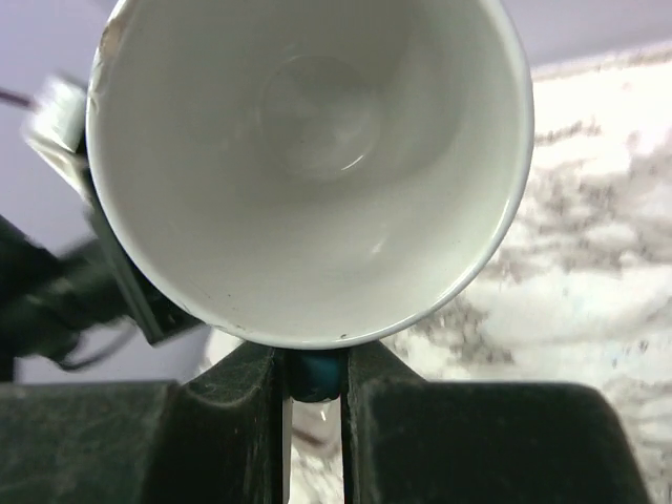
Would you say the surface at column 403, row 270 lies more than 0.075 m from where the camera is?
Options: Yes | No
Yes
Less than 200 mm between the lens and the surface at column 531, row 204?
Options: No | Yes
No
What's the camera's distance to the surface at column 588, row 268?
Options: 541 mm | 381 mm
381 mm
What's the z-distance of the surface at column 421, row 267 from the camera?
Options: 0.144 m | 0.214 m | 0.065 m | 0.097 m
0.097 m
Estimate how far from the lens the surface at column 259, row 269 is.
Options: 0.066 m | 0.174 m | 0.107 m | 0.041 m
0.107 m
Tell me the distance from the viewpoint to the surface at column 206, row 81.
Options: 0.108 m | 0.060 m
0.108 m
